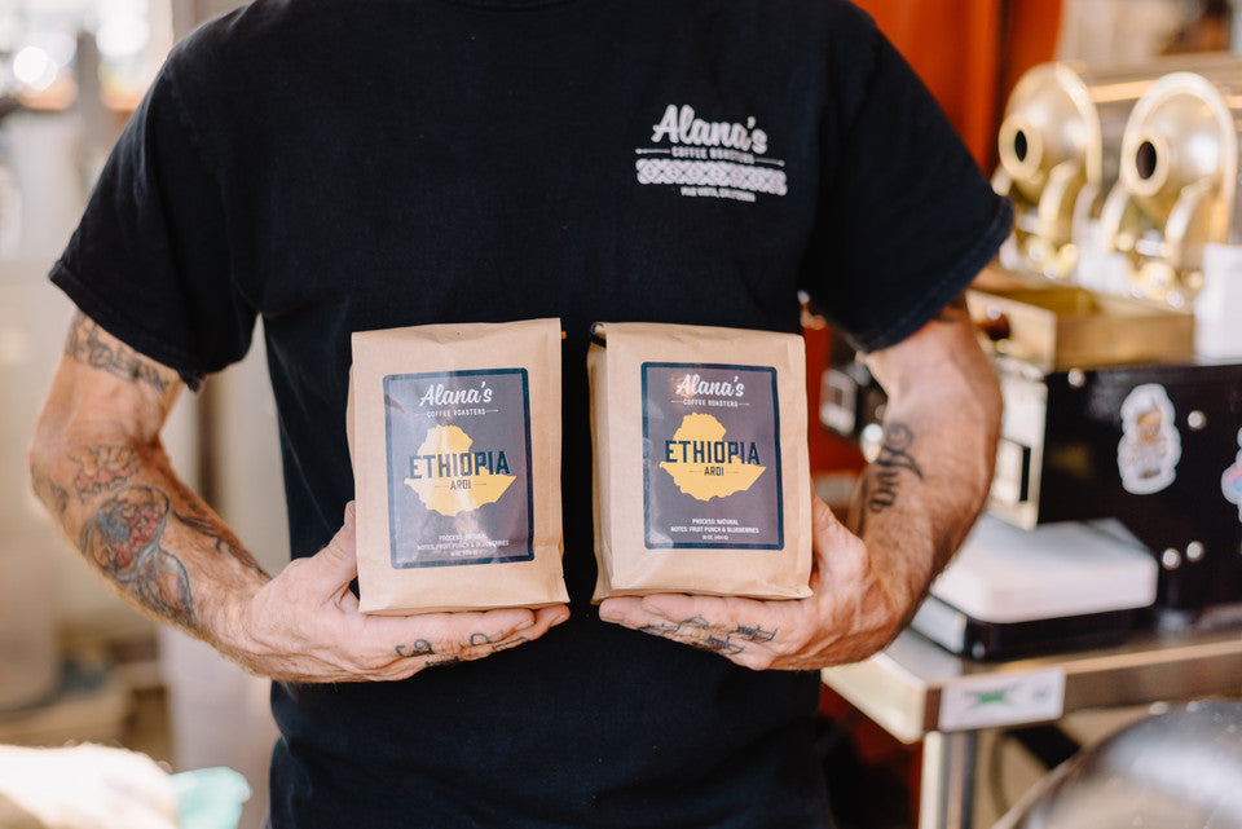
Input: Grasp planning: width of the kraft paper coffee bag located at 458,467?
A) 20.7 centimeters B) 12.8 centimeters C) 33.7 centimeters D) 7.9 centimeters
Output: B
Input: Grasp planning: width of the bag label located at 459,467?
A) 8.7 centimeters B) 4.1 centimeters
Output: A
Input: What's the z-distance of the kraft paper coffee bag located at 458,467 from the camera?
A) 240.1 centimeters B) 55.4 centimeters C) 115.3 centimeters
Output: C
